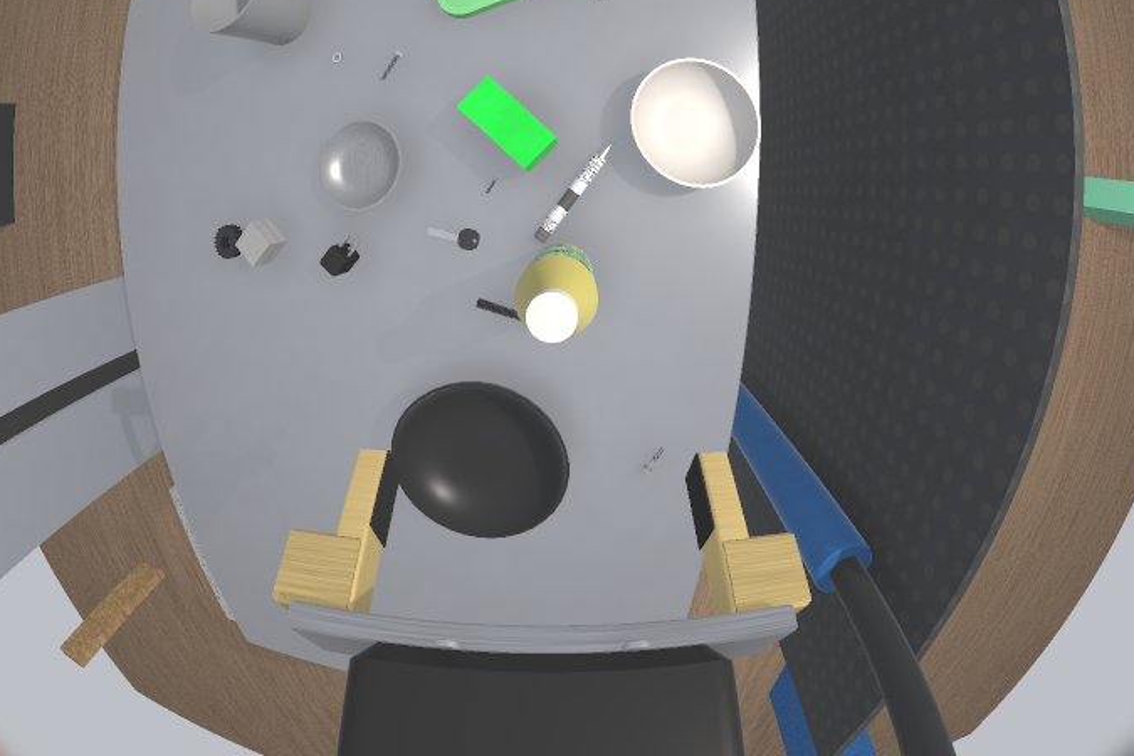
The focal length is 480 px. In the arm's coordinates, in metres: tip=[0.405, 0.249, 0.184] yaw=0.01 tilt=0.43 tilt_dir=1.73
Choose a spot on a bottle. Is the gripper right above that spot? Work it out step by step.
Bottle: pixel (555, 304)
Going straight down, the gripper lands at: (563, 315)
Offset right in the image ≈ -0.004 m
Offset up in the image ≈ 0.006 m
Image right, in the arm's axes = (cos(yaw), sin(yaw)) = (cos(0.01), sin(0.01)) = (1.000, 0.010)
Image up, in the arm's axes = (-sin(yaw), cos(yaw)) = (-0.010, 1.000)
Move = offset right · image right + offset up · image up = -0.004 · (1.000, 0.010) + 0.006 · (-0.010, 1.000) = (-0.004, 0.006) m
Target = tip + move = (0.405, 0.249) + (-0.004, 0.006) = (0.401, 0.255) m
Length of the move = √((-0.004)² + 0.006²) = 0.007 m
Lined up (within 0.02 m)? 0.007 < 0.02, so yes
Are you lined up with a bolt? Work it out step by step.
Bolt: pixel (496, 308)
Going straight down, the gripper lands at: (563, 315)
Offset right in the image ≈ -0.066 m
Offset up in the image ≈ -0.032 m
Image right, in the arm's axes = (cos(yaw), sin(yaw)) = (cos(0.01), sin(0.01)) = (1.000, 0.010)
Image up, in the arm's axes = (-sin(yaw), cos(yaw)) = (-0.010, 1.000)
Move = offset right · image right + offset up · image up = -0.066 · (1.000, 0.010) + (-0.032) · (-0.010, 1.000) = (-0.066, -0.033) m
Target = tip + move = (0.405, 0.249) + (-0.066, -0.033) = (0.339, 0.216) m
Length of the move = √((-0.066)² + (-0.033)²) = 0.074 m
Lined up (within 0.02 m)? 0.074 ≥ 0.02, so no
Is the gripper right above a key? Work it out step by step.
Key: pixel (461, 237)
Going straight down, the gripper lands at: (563, 315)
Offset right in the image ≈ -0.101 m
Offset up in the image ≈ 0.032 m
Image right, in the arm's axes = (cos(yaw), sin(yaw)) = (cos(0.01), sin(0.01)) = (1.000, 0.010)
Image up, in the arm's axes = (-sin(yaw), cos(yaw)) = (-0.010, 1.000)
Move = offset right · image right + offset up · image up = -0.101 · (1.000, 0.010) + 0.032 · (-0.010, 1.000) = (-0.101, 0.031) m
Target = tip + move = (0.405, 0.249) + (-0.101, 0.031) = (0.304, 0.280) m
Length of the move = √((-0.101)² + 0.031²) = 0.106 m
Lined up (within 0.02 m)? 0.106 ≥ 0.02, so no
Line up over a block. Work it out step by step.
Block: pixel (508, 123)
Going straight down, the gripper lands at: (563, 315)
Offset right in the image ≈ -0.050 m
Offset up in the image ≈ 0.132 m
Image right, in the arm's axes = (cos(yaw), sin(yaw)) = (cos(0.01), sin(0.01)) = (1.000, 0.010)
Image up, in the arm's axes = (-sin(yaw), cos(yaw)) = (-0.010, 1.000)
Move = offset right · image right + offset up · image up = -0.050 · (1.000, 0.010) + 0.132 · (-0.010, 1.000) = (-0.051, 0.132) m
Target = tip + move = (0.405, 0.249) + (-0.051, 0.132) = (0.354, 0.381) m
Length of the move = √((-0.051)² + 0.132²) = 0.142 m
Lined up before moving (within 0.02 m)? 0.142 ≥ 0.02, so no
